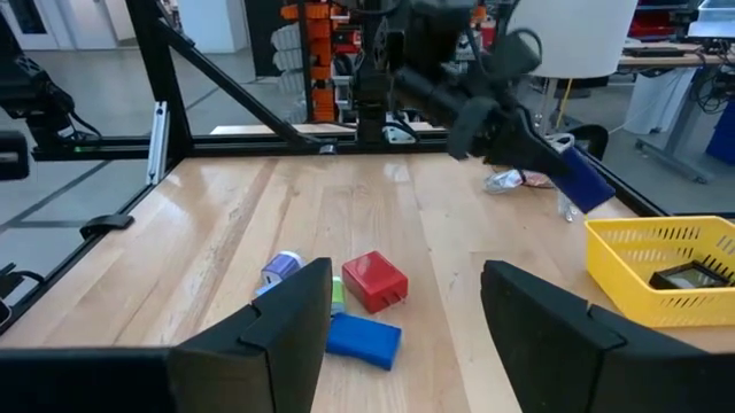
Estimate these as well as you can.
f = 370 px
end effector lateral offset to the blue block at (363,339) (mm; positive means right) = -16
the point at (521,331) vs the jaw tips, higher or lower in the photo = lower
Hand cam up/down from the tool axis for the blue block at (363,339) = down
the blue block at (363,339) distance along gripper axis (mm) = 163
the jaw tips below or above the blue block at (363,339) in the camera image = above
